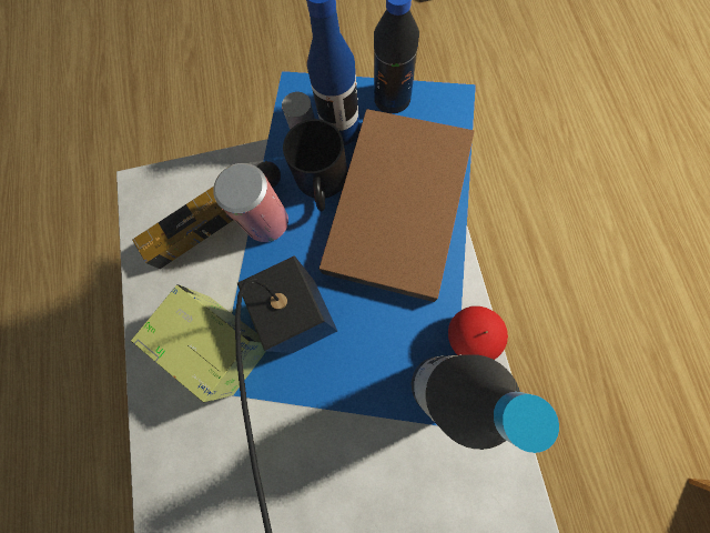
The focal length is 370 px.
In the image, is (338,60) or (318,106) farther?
(318,106)

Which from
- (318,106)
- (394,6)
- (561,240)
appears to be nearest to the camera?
(394,6)

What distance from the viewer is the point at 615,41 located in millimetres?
1531

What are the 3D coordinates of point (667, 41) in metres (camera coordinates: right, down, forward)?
(1.270, -0.913, 1.518)

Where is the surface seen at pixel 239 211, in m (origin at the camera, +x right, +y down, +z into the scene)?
(-0.138, -0.065, 0.443)

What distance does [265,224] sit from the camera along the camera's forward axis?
49.7 centimetres

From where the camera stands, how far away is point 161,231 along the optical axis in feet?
1.743

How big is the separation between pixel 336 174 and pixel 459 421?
359 millimetres

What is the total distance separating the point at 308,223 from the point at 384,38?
0.866ft

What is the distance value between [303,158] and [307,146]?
2.5 centimetres

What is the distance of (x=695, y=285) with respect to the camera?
4.197 feet

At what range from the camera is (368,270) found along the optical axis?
507 mm

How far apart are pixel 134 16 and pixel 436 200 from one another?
76.19 inches

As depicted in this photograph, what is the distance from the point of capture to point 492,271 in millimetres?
1330

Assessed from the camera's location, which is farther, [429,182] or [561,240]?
[561,240]

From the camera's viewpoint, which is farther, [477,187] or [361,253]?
[477,187]

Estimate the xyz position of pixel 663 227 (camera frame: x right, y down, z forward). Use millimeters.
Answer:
(1105, -141, 1334)

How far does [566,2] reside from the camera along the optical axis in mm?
1591

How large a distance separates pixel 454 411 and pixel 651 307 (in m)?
1.356

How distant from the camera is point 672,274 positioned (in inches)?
50.88

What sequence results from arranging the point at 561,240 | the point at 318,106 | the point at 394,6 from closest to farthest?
1. the point at 394,6
2. the point at 318,106
3. the point at 561,240

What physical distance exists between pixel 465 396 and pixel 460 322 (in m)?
0.191

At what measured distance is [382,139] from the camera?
1.819 ft
